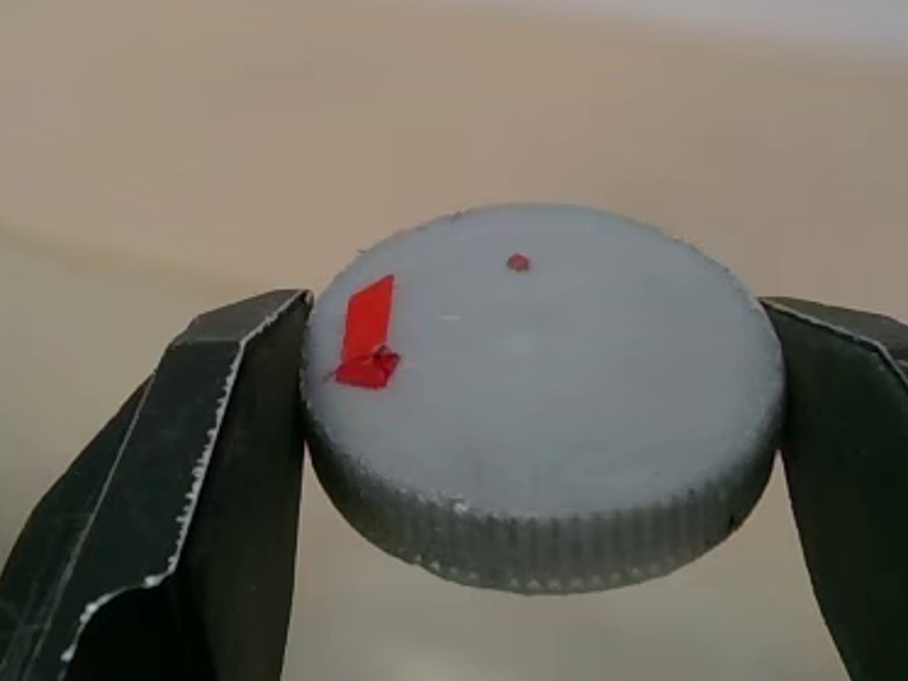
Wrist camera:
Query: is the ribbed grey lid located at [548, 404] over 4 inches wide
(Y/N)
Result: N.
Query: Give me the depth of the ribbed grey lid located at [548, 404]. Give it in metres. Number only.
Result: 0.087
